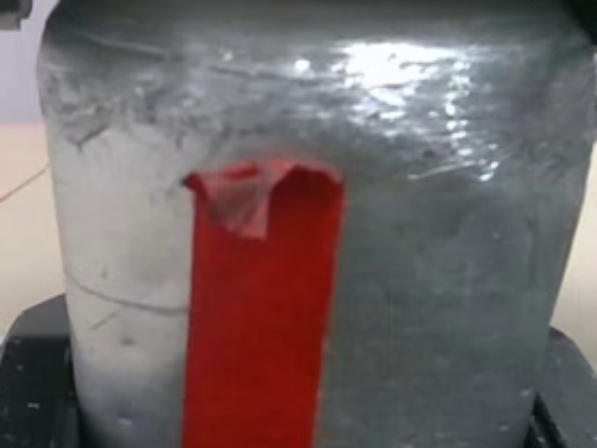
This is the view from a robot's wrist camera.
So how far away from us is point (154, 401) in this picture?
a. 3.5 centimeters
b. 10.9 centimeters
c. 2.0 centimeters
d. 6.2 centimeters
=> d.
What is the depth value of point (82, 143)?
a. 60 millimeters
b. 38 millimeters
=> a.
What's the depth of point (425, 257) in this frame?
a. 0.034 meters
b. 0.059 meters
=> b.
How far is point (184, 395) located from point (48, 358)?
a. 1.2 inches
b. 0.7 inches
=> b.
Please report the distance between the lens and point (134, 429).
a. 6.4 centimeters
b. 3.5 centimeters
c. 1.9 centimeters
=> a.
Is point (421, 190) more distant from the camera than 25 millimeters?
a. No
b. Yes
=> b.
